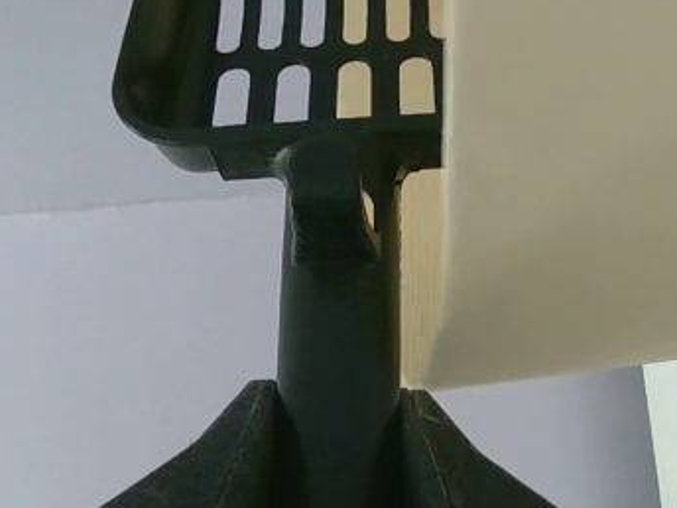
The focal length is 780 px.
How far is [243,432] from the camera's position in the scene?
0.369 feet

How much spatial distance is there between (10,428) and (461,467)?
0.631 m

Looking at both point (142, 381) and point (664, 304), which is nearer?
point (664, 304)

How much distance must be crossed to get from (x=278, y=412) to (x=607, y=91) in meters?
0.072

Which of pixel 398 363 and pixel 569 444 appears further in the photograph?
pixel 569 444

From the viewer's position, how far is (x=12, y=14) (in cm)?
67.4

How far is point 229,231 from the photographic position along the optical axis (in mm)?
698

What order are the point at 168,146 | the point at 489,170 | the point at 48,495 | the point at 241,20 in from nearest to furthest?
the point at 489,170
the point at 168,146
the point at 241,20
the point at 48,495

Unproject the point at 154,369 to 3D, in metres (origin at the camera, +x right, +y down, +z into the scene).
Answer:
(-0.157, 0.099, 0.664)

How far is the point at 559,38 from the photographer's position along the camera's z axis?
4.30 inches

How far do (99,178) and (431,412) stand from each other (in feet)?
1.926

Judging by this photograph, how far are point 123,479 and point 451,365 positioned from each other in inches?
22.30

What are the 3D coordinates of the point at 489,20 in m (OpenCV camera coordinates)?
(0.021, -0.032, 0.108)

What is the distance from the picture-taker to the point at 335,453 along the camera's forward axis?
0.121 m

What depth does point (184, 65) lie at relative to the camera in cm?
19.5

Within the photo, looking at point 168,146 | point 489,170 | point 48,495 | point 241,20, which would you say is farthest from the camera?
point 48,495

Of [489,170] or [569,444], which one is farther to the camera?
[569,444]

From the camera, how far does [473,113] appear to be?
0.368ft

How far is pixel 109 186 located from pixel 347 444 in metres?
0.582

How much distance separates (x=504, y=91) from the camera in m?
0.111

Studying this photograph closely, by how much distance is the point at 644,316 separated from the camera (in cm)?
13.0

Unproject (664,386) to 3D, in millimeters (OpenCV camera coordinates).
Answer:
(250, 102, 582)

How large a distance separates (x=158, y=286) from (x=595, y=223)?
0.596 m
